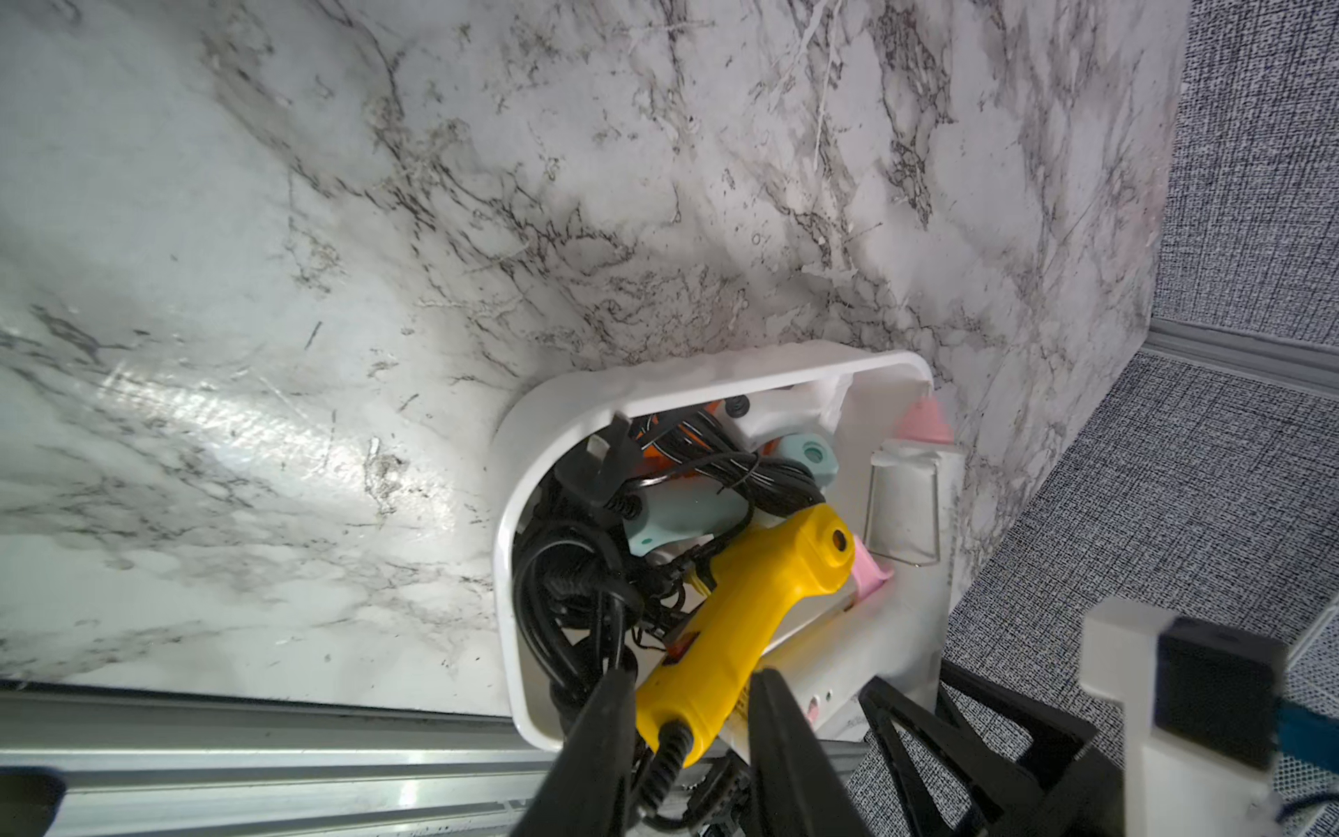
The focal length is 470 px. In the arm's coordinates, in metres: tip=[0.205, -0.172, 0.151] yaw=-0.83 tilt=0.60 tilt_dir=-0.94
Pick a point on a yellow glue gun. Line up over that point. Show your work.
Yellow glue gun: pixel (788, 562)
Going straight down, the gripper lands at: (496, 407)
Gap right in the image ≈ 0.071 m
Gap up in the image ≈ -0.036 m
Image right, in the arm's axes = (cos(yaw), sin(yaw)) = (cos(-0.83), sin(-0.83)) = (0.675, -0.738)
Image up, in the arm's axes = (-sin(yaw), cos(yaw)) = (0.738, 0.675)
Move = gap right * image right + gap up * image up = 0.071 * (0.675, -0.738) + (-0.036) * (0.738, 0.675) = (0.021, -0.077) m
Goal = tip + move = (0.205, -0.172) + (0.021, -0.077) = (0.226, -0.249) m
Distance to move = sqrt(0.021^2 + (-0.077)^2) = 0.080 m
Already lined up (within 0.02 m)? 0.080 >= 0.02, so no
